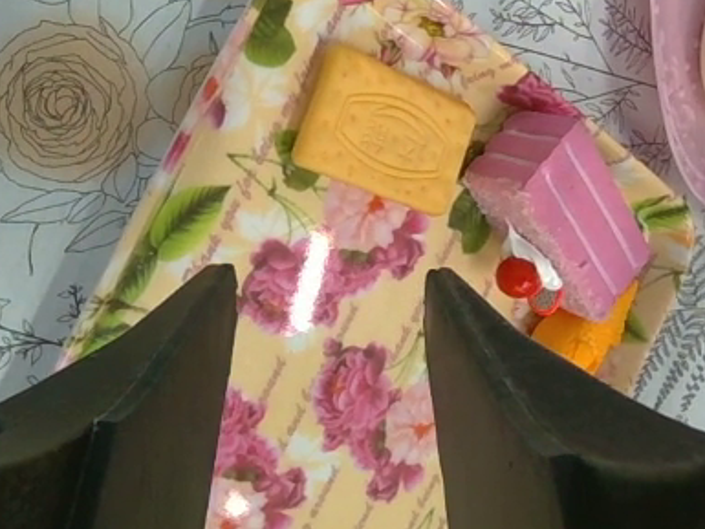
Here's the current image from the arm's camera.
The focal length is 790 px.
If a hand at the photo's centre reaches for the pink cake, does it go right or left?
[A] left
[B] right
Answer: B
In a left-right flipped copy of this picture, which side would the pink cake be on relative to the yellow biscuit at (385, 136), left or right?
[A] left
[B] right
Answer: A
